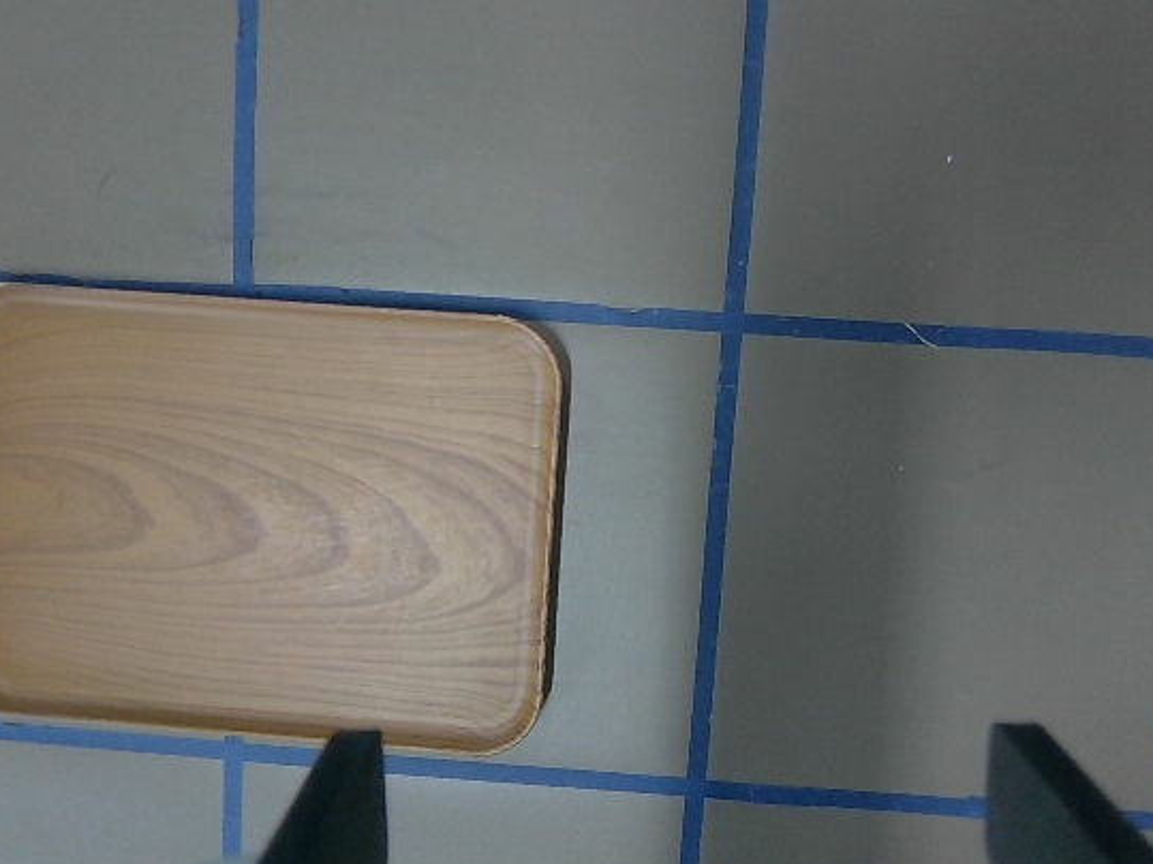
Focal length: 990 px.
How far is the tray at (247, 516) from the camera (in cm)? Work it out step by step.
Actual size ≈ 22.3 cm
Edges: (230, 728), (260, 301)
Apparent size = sqrt((260 - 230)^2 + (728 - 301)^2) = 428 px
Depth = focal length * actual size / apparent size = 990 * 22.3 / 428 = 51.6 cm
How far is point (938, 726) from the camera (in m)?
0.50
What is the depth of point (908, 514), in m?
0.49
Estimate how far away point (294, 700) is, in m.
0.51
